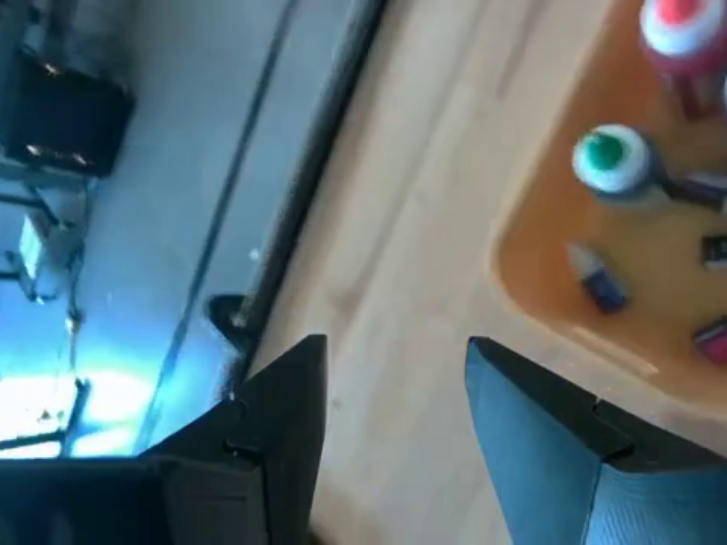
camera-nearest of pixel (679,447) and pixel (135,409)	pixel (679,447)
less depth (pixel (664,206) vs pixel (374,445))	pixel (664,206)
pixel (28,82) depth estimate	209.7 cm
